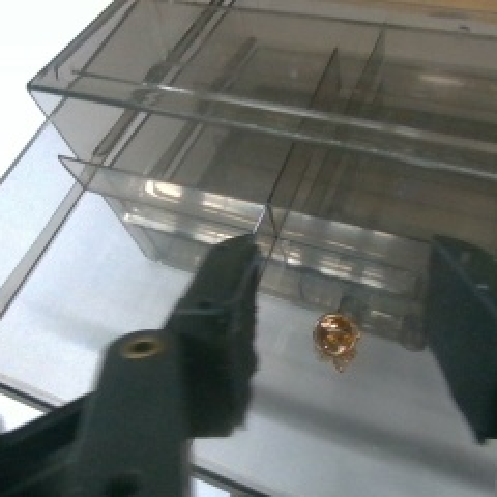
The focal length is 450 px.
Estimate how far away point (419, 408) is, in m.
0.176
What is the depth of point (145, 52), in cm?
16.7
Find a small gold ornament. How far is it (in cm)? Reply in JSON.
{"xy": [336, 332], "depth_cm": 11.4}
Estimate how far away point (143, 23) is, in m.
0.162
